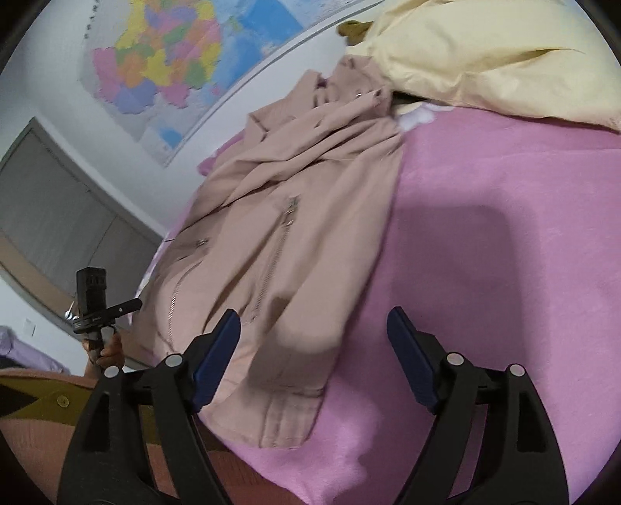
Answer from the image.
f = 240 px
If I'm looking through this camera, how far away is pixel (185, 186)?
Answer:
Estimated at 32.6 inches.
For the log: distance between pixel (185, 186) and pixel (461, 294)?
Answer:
That's roughly 38.4 inches.
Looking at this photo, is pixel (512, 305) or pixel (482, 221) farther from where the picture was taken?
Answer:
Pixel (482, 221) is the farther one.
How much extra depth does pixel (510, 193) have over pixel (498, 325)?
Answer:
Pixel (510, 193) sits 0.9 inches further back.
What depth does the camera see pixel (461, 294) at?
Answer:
Looks like 4.2 inches.
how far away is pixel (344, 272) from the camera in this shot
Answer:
The camera is 5.8 inches from pixel (344, 272).
